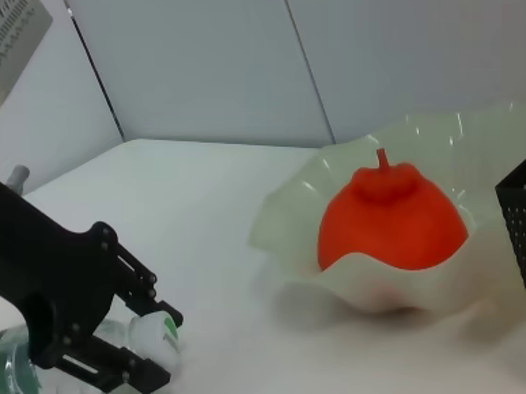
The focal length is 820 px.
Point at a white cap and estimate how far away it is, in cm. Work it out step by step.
Pixel: (162, 330)
Edge pixels: (127, 342), (178, 342)
Apparent size = 178 − 127 = 51 px
True size ≈ 2.9 cm
Distance from the camera = focal length × true size / apparent size = 820 × 2.9 / 51 = 46.6 cm
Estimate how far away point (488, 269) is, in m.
0.441
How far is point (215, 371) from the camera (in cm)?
48.7
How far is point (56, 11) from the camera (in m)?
1.050
